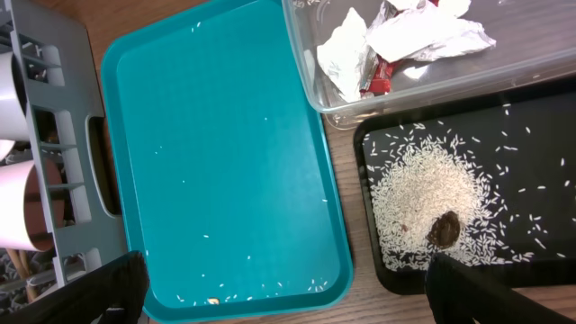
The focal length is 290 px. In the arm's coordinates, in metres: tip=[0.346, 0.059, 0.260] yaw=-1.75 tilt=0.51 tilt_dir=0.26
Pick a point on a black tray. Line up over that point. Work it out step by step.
Black tray: at (543, 108)
Going straight down, the gripper lands at: (336, 196)
Offset right in the image ≈ 0.211 m
Offset up in the image ≈ 0.095 m
Image right, in the arm's axes = (cos(yaw), sin(yaw)) = (cos(-1.75), sin(-1.75)) = (-0.178, -0.984)
Image up, in the arm's axes = (-sin(yaw), cos(yaw)) = (0.984, -0.178)
Move = offset right · image right + offset up · image up = 0.211 · (-0.178, -0.984) + 0.095 · (0.984, -0.178) = (0.056, -0.225) m
Target = tip + move = (0.346, 0.059) + (0.056, -0.225) = (0.402, -0.166) m
Distance to move = √(0.056² + (-0.225)²) = 0.232 m
Lined up before moving (within 0.02 m)? 0.232 ≥ 0.02, so no
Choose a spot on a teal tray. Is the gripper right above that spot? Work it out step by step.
Teal tray: at (235, 221)
Going straight down, the gripper lands at: (336, 196)
Offset right in the image ≈ -0.133 m
Offset up in the image ≈ -0.039 m
Image right, in the arm's axes = (cos(yaw), sin(yaw)) = (cos(-1.75), sin(-1.75)) = (-0.178, -0.984)
Image up, in the arm's axes = (-sin(yaw), cos(yaw)) = (0.984, -0.178)
Move = offset right · image right + offset up · image up = -0.133 · (-0.178, -0.984) + (-0.039) · (0.984, -0.178) = (-0.015, 0.138) m
Target = tip + move = (0.346, 0.059) + (-0.015, 0.138) = (0.331, 0.197) m
Distance to move = √((-0.015)² + 0.138²) = 0.139 m
Lined up (within 0.02 m)? 0.139 ≥ 0.02, so no
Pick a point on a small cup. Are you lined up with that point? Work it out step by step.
Small cup: at (16, 106)
Going straight down, the gripper lands at: (336, 196)
Offset right in the image ≈ -0.367 m
Offset up in the image ≈ 0.103 m
Image right, in the arm's axes = (cos(yaw), sin(yaw)) = (cos(-1.75), sin(-1.75)) = (-0.178, -0.984)
Image up, in the arm's axes = (-sin(yaw), cos(yaw)) = (0.984, -0.178)
Move = offset right · image right + offset up · image up = -0.367 · (-0.178, -0.984) + 0.103 · (0.984, -0.178) = (0.167, 0.343) m
Target = tip + move = (0.346, 0.059) + (0.167, 0.343) = (0.513, 0.402) m
Distance to move = √(0.167² + 0.343²) = 0.381 m
Lined up (within 0.02 m)? 0.381 ≥ 0.02, so no
